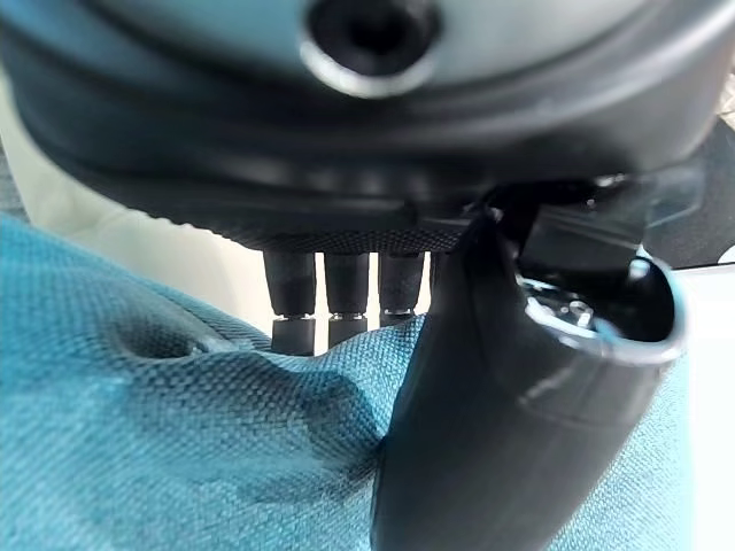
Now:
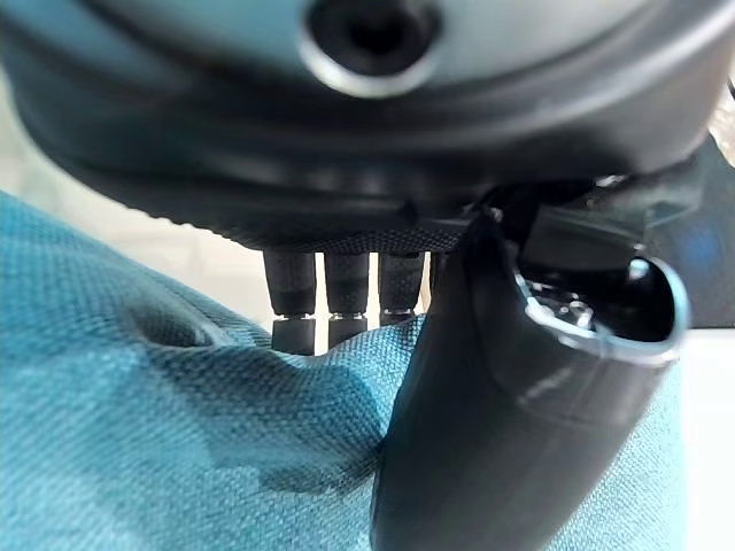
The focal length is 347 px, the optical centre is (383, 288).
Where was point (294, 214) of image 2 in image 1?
on the gripper
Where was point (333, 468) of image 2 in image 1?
moved
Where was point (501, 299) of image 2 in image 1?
on the gripper
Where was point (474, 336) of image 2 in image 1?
on the gripper
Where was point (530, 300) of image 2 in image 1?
on the gripper
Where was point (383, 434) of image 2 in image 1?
moved
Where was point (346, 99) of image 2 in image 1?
on the gripper
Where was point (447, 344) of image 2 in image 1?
on the gripper
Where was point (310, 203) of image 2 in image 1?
on the gripper
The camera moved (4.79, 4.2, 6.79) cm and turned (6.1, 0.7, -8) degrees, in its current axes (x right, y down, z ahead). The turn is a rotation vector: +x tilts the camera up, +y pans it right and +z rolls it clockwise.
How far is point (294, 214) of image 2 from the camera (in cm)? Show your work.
In image 1: it moves with the camera, so can't triangulate
Estimated depth: about 6.8 cm
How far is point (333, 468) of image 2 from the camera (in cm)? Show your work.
In image 1: it moved, so can't triangulate
Estimated depth: about 8.4 cm
